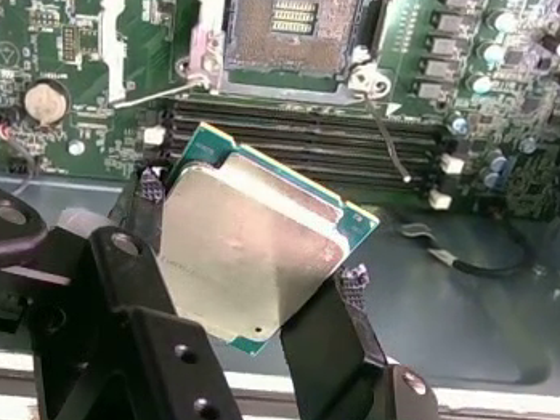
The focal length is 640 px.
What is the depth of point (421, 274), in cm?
29.9
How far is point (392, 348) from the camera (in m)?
0.25
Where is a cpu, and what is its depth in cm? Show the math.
Pixel: (251, 246)
Edge pixels: (163, 201), (317, 289)
Size in the image = √((317 − 163)² + (289 − 201)²) = 177 px
Actual size ≈ 4.4 cm
Distance = focal length × actual size ÷ size in the image = 640 × 4.4 ÷ 177 = 15.9 cm
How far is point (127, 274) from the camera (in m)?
0.11
